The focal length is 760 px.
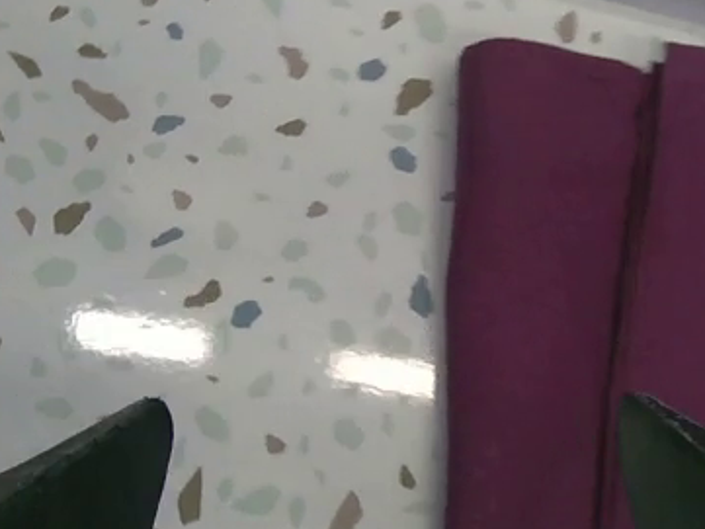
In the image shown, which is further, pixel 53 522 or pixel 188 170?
pixel 188 170

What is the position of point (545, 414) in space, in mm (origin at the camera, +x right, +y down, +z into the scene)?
(95, 74, 365)

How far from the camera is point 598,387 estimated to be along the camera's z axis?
0.368m

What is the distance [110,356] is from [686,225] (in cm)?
29.1

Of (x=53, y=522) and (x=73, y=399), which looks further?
(x=73, y=399)

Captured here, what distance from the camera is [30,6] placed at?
391 millimetres

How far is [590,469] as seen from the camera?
1.191 feet

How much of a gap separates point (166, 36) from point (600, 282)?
0.251 meters

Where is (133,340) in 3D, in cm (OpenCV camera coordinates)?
(-10.3, 3.6, 37.4)

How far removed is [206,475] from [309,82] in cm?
20.2

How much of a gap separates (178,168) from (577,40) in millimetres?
227

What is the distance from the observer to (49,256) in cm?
37.6

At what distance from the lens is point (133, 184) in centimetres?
38.4

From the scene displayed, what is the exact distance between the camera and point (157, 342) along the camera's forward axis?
37.4 cm

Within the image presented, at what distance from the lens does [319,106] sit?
39.8 cm

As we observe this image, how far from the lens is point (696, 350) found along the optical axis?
37.0 centimetres

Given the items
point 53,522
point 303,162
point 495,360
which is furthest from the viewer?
point 303,162

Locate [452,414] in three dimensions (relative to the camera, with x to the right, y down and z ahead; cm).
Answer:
(4.9, 7.4, 36.9)

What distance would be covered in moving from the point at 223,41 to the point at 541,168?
0.571 ft

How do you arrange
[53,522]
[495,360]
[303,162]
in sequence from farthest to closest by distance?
[303,162], [495,360], [53,522]

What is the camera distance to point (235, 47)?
39.8 centimetres

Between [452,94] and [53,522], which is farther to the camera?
[452,94]

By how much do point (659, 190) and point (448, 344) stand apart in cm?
13.4
